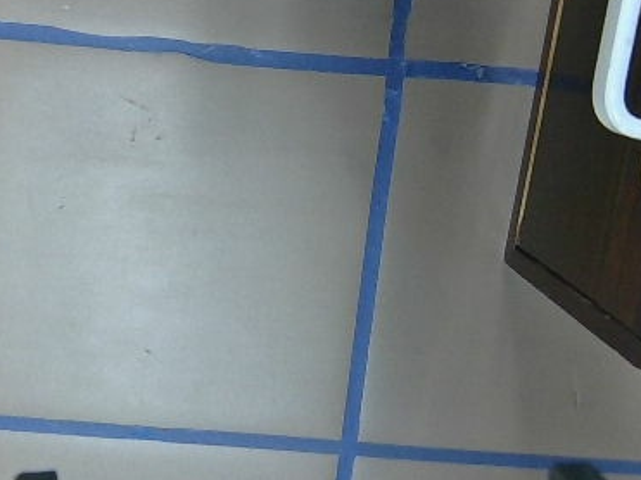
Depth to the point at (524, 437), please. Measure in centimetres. 52.6
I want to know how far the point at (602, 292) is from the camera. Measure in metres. 0.370
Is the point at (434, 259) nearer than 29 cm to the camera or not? no
